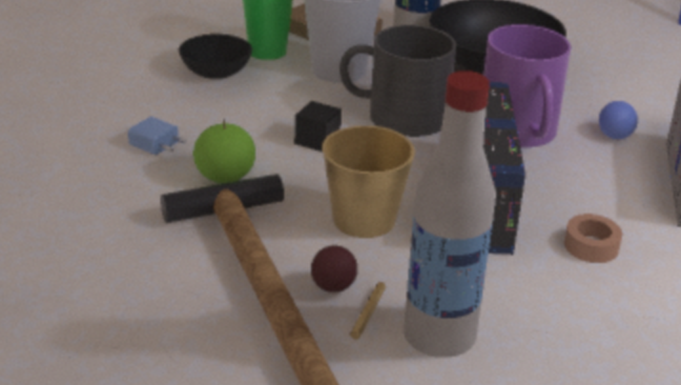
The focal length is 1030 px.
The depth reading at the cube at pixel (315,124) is 1057mm.
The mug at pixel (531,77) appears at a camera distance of 1048mm.
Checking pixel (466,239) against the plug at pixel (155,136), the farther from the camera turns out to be the plug at pixel (155,136).
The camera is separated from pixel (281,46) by 1238mm.
